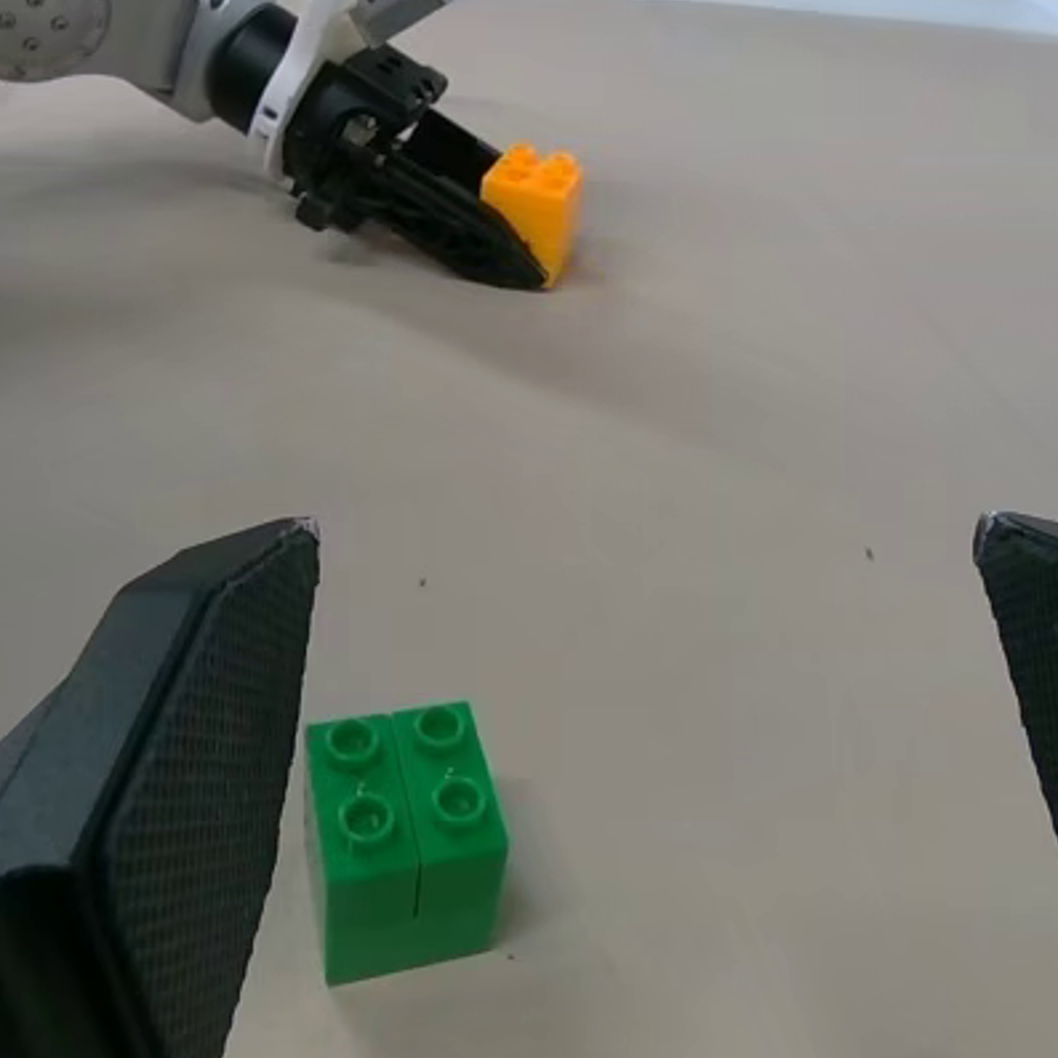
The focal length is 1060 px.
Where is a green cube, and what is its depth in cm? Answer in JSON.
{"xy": [406, 878], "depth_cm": 16.7}
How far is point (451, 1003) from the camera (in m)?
0.183
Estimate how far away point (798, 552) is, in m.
0.289
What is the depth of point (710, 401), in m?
0.344
